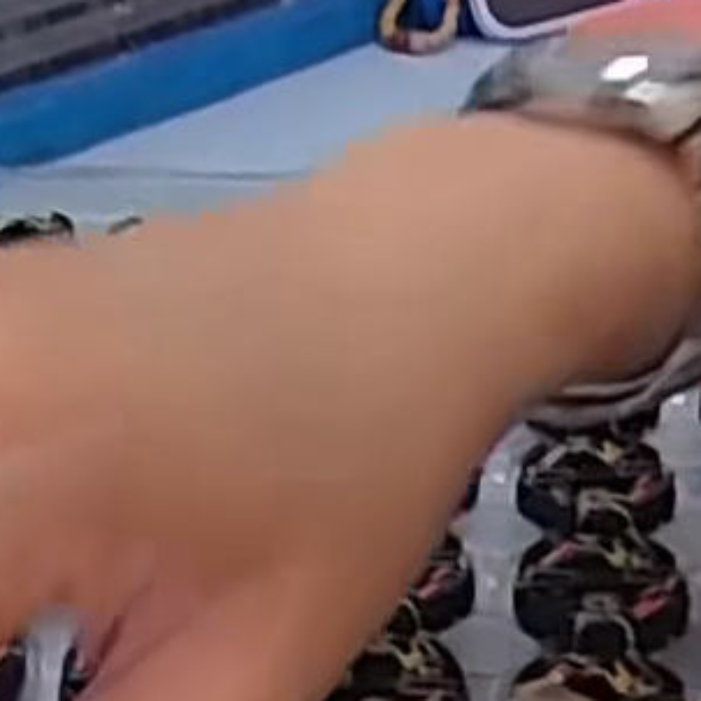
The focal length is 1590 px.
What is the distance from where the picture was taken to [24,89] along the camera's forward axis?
54.3cm

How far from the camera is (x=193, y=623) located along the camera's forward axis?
0.184 metres

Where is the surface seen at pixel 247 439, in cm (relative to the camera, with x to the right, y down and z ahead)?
(-1.2, 1.0, 18.6)

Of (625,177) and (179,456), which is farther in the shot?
(625,177)

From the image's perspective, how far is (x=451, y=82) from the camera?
0.658 m

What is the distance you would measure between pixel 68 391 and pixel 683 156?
0.348 ft

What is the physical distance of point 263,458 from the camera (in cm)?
18.6

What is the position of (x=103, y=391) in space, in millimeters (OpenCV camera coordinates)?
(-27, 4, 174)

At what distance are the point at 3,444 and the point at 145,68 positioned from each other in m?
0.432

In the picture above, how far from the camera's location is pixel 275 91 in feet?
2.019

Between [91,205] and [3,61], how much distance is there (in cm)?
9.6

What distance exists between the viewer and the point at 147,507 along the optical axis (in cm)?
17.3

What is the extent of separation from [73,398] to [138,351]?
0.012m

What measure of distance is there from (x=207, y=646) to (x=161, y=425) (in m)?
0.027

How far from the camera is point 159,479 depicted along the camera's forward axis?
0.573ft

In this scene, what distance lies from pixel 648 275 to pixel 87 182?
10.61 inches

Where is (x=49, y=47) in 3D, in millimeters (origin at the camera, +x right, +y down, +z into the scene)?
(-104, -104, 550)

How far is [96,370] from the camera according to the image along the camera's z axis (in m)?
0.175

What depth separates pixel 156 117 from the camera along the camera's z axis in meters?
0.584
